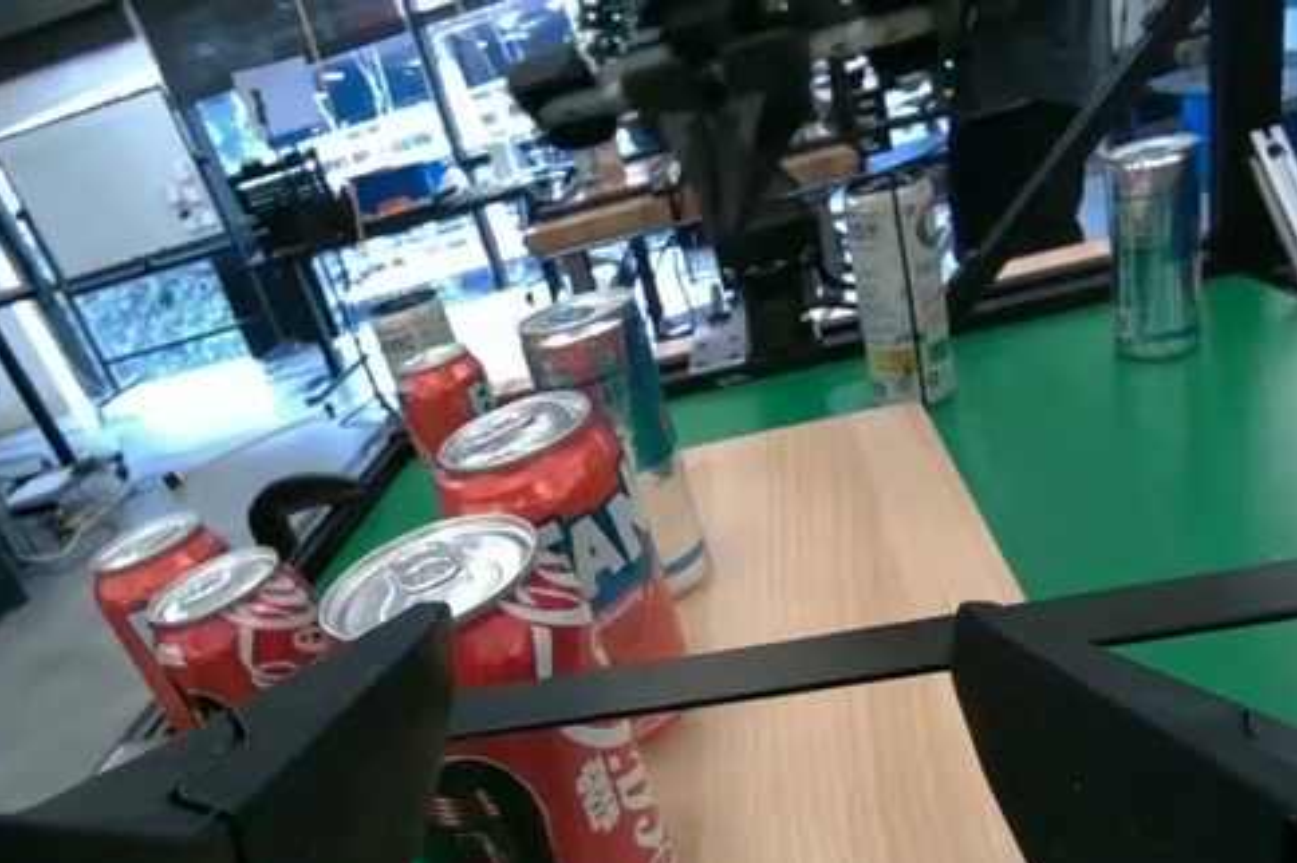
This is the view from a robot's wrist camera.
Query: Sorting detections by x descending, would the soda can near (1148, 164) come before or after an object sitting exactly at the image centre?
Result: Before
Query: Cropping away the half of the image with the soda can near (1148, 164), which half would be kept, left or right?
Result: Left
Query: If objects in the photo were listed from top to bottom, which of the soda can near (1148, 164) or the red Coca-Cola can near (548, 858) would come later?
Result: The red Coca-Cola can
